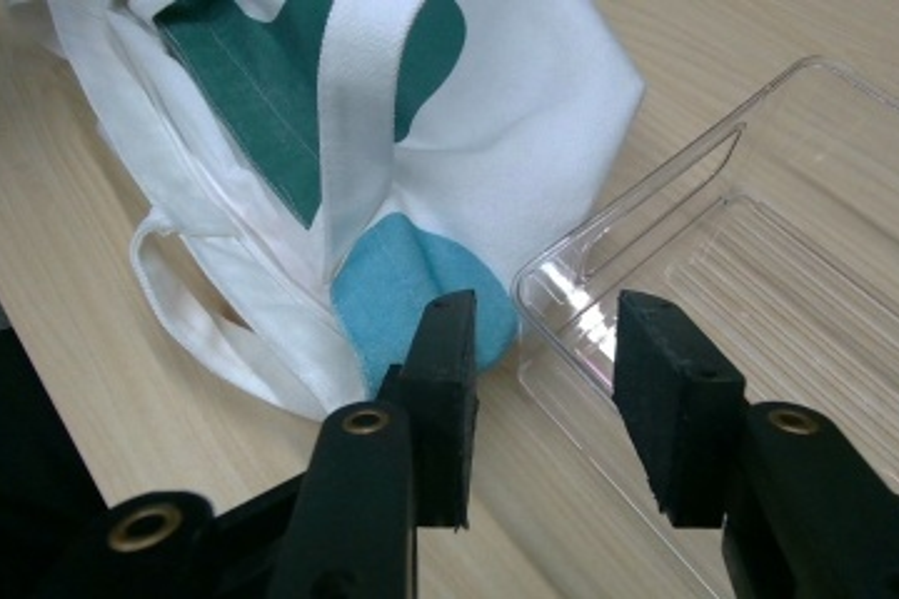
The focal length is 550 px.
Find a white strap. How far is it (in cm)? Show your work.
Pixel: (368, 26)
Edge pixels: (321, 124), (392, 137)
Span in pixels = √((392 − 321)² + (137 − 124)²) = 72 px
Real span ≈ 2.1 cm
Distance = focal length × real span / span in pixels = 550 × 2.1 / 72 = 16.0 cm
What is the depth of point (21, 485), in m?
0.29
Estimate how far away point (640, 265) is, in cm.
25.0
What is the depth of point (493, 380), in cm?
22.6
